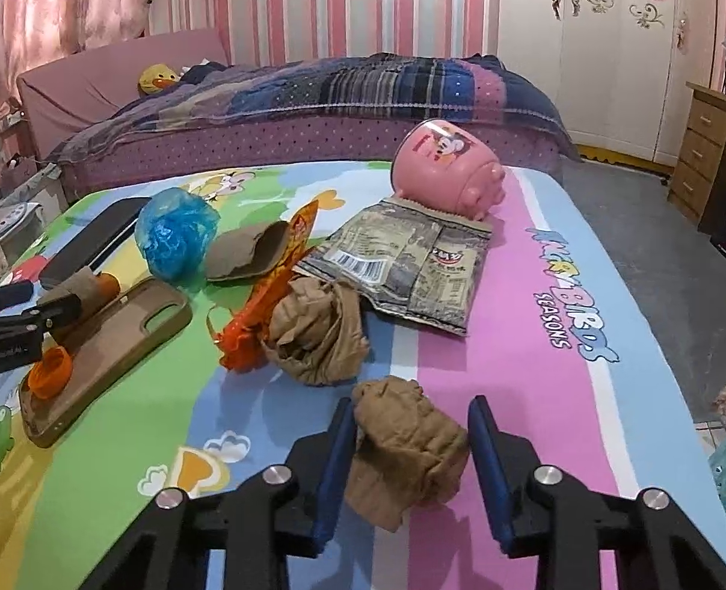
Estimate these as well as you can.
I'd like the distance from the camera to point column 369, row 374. about 18.3 cm
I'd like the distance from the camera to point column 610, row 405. about 14.9 cm
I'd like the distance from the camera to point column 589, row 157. about 200.4 cm
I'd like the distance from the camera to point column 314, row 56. about 254.8 cm
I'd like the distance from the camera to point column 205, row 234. about 25.3 cm
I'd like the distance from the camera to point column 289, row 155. about 106.1 cm
